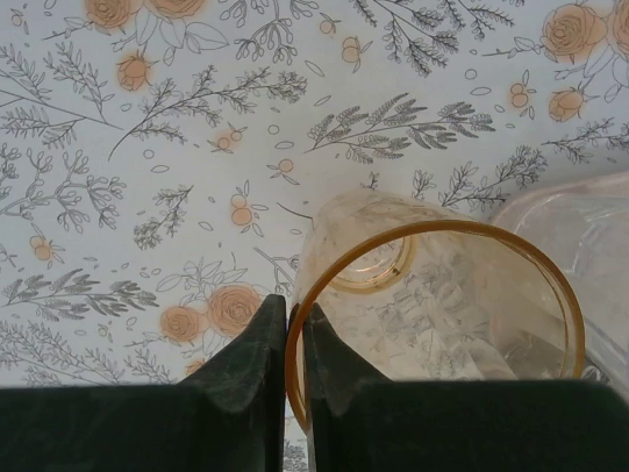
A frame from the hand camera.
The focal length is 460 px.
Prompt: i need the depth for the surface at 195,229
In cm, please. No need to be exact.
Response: ~29 centimeters

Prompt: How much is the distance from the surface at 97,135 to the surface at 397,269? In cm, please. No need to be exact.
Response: ~20 centimeters

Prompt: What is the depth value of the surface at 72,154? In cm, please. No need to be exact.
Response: ~28 centimeters

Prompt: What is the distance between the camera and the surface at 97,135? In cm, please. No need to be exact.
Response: ~28 centimeters

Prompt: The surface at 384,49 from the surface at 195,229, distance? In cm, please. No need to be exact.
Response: ~16 centimeters

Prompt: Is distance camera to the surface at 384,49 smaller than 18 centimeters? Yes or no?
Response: no

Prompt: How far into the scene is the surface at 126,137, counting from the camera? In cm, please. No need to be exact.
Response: ~28 centimeters

